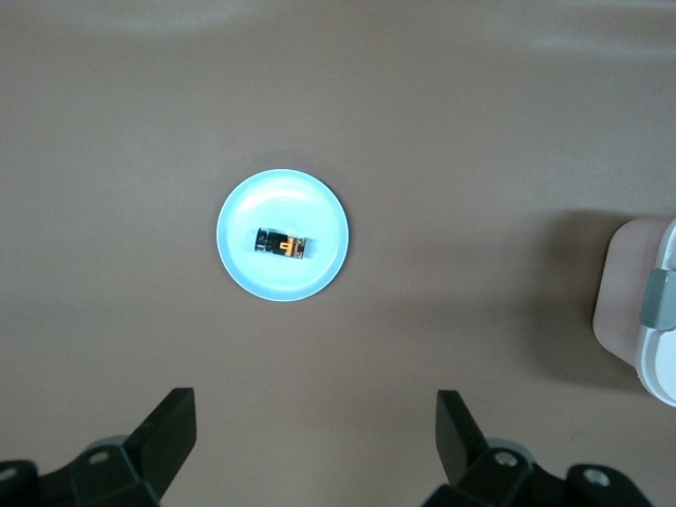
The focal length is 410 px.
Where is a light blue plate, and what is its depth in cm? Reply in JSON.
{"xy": [287, 201], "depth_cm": 58.0}
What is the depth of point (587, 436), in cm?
61.5
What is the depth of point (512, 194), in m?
0.578
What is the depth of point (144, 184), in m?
0.589
